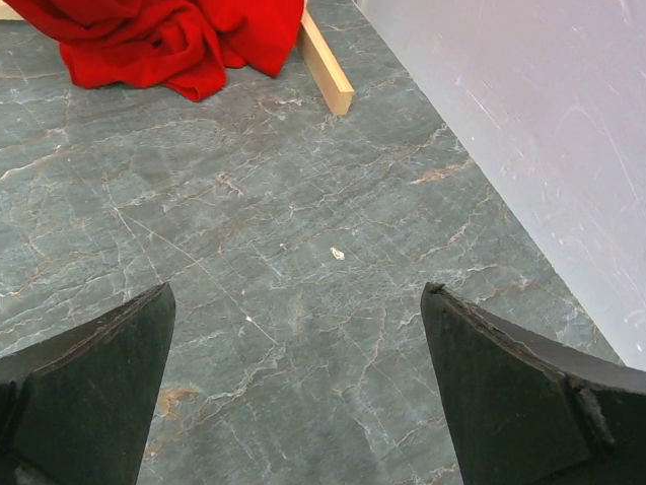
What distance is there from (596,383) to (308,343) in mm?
174

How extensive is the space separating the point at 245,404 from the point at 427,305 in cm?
10.7

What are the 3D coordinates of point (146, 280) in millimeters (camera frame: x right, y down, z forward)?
(-95, 21, 232)

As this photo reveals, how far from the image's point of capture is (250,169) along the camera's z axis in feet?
0.98

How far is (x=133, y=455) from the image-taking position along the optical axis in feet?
0.36

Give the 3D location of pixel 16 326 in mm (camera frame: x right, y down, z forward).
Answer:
(-147, 40, 202)

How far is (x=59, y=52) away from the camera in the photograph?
32.7 cm

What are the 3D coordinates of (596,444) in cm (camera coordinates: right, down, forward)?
(3.9, 2.9, 6.4)

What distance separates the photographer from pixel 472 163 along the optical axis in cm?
35.7

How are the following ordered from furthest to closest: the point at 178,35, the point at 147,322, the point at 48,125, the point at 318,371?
the point at 178,35 > the point at 48,125 > the point at 318,371 > the point at 147,322

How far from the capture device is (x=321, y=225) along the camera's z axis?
0.28 metres

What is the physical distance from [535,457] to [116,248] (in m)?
0.22

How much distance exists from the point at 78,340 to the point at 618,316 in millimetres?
331

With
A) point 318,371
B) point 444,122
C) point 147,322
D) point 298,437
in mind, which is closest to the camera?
point 147,322

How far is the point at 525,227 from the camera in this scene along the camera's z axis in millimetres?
357

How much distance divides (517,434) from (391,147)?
284 millimetres

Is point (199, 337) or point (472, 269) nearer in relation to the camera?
point (199, 337)

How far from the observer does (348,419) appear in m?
0.21

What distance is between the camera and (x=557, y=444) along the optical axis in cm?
7.3

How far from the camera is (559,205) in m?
0.33

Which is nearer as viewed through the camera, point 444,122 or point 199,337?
point 199,337

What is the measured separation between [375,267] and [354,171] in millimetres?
82
